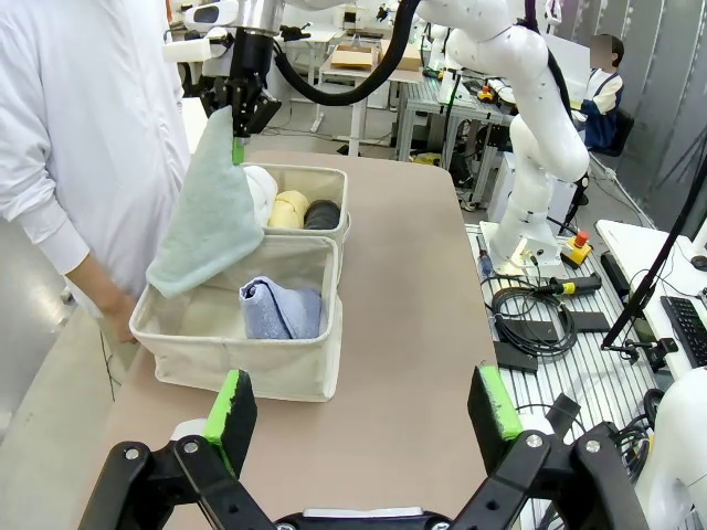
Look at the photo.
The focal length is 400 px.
Query: What's the depth to the surface at [625, 209]? [centimeters] No need to be exact. Just the number.
Result: 293
Query: Find a desk. Give the pixel, then the depth in centimeters.
Result: [398, 299], 73 cm
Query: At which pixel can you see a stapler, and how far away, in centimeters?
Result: not in the image
Query: What's the depth of the surface at [52, 17] in this frame? [centimeters] No need to be exact. Just the number.
Result: 41
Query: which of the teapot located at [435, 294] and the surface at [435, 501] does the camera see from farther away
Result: no teapot in this image
